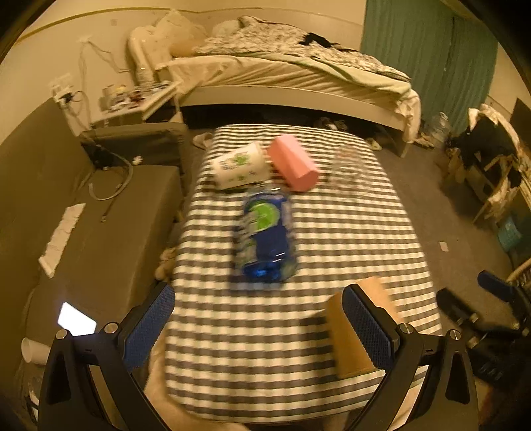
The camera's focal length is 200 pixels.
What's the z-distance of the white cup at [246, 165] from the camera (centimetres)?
29.9 centimetres
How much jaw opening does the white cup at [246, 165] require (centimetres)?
8.1 centimetres
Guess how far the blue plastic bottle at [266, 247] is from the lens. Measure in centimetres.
21.0 centimetres
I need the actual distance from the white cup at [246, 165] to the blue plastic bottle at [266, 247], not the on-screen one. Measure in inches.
5.8 inches
